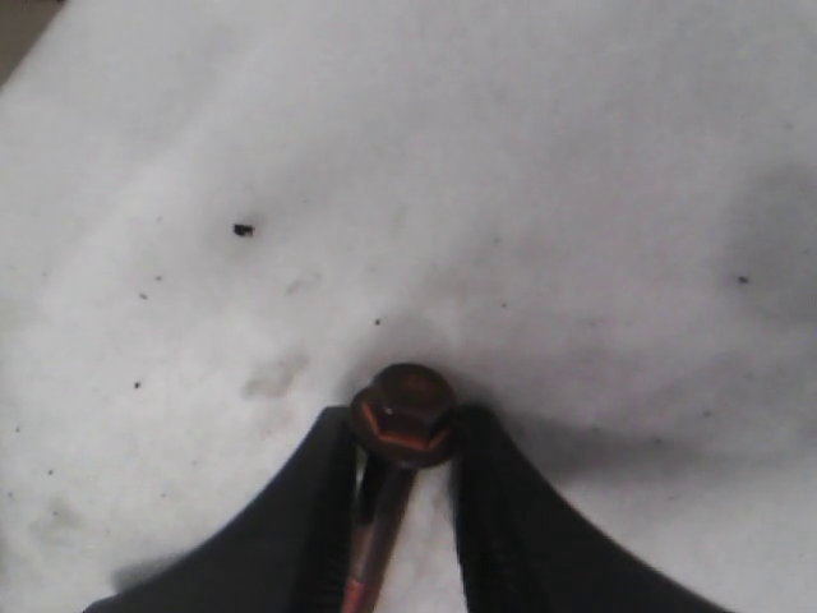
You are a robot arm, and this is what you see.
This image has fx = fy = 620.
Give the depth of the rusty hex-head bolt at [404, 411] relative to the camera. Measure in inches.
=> 4.2
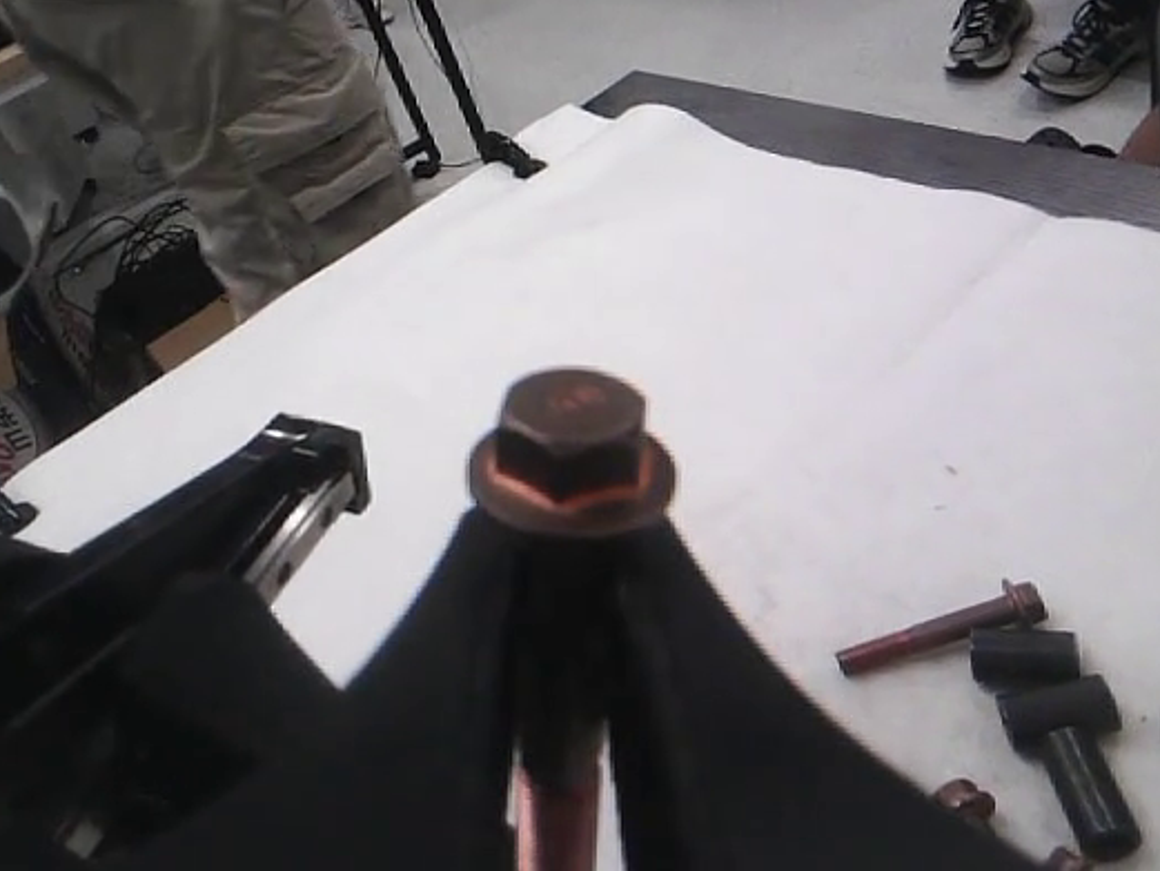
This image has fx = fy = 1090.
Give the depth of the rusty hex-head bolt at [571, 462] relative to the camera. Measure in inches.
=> 3.9
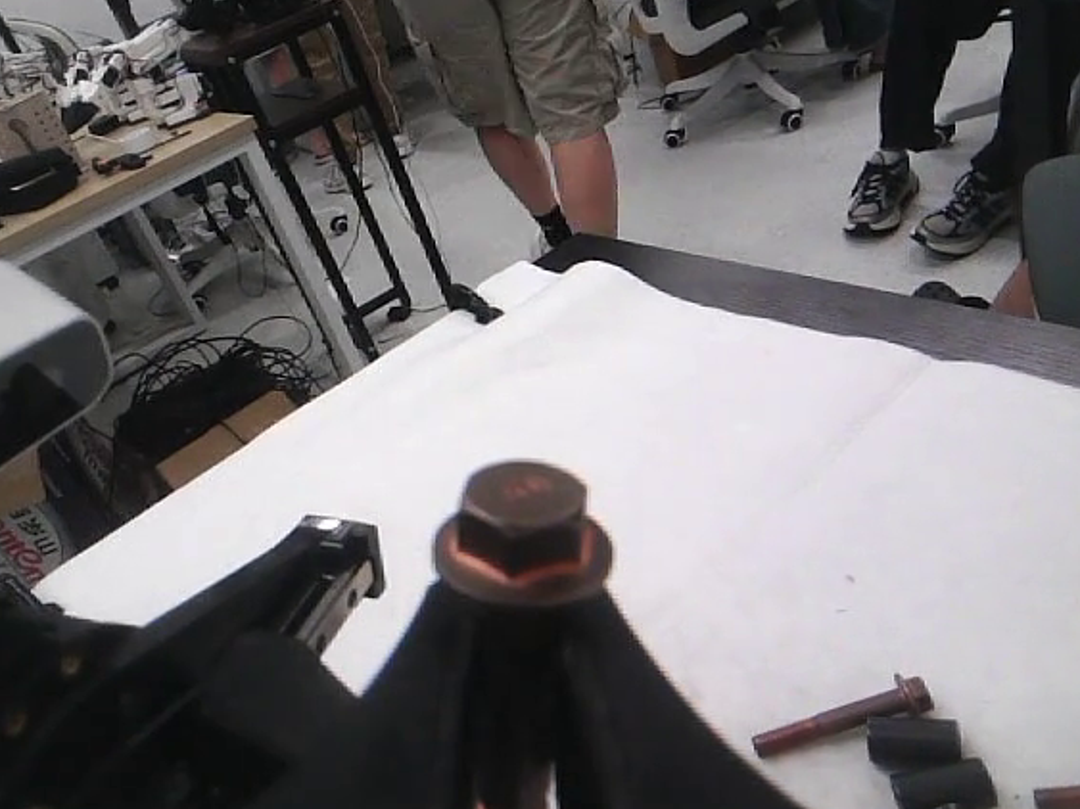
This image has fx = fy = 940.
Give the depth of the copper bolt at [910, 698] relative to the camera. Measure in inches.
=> 15.1
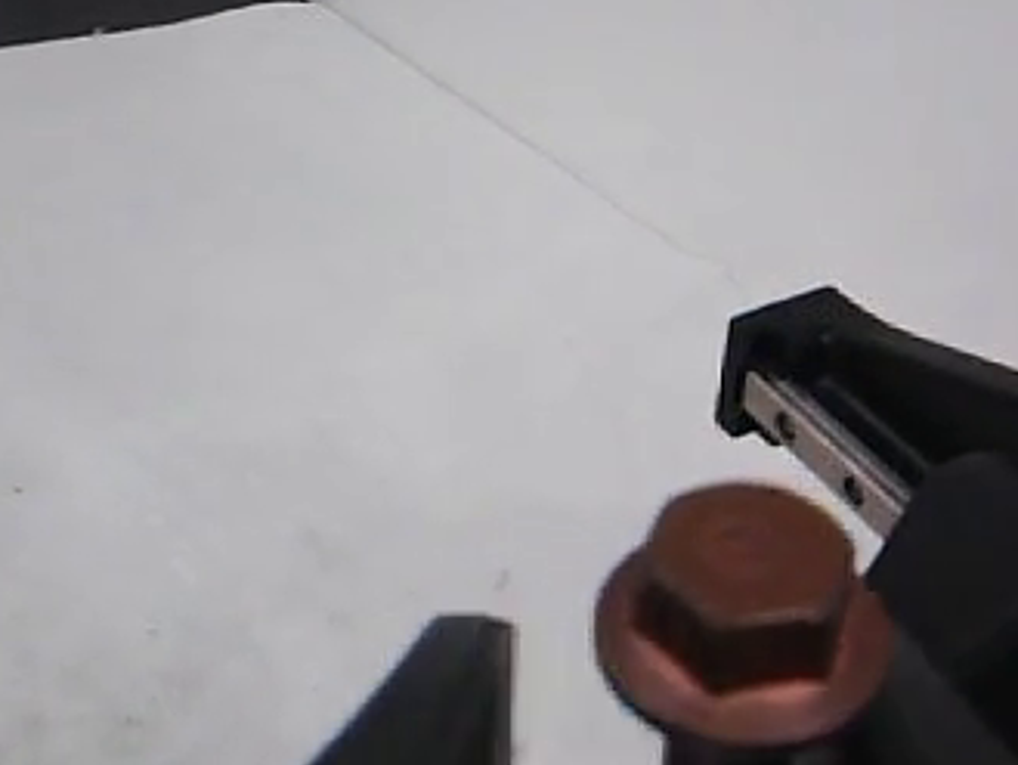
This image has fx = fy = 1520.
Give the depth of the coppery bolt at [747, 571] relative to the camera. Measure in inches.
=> 3.6
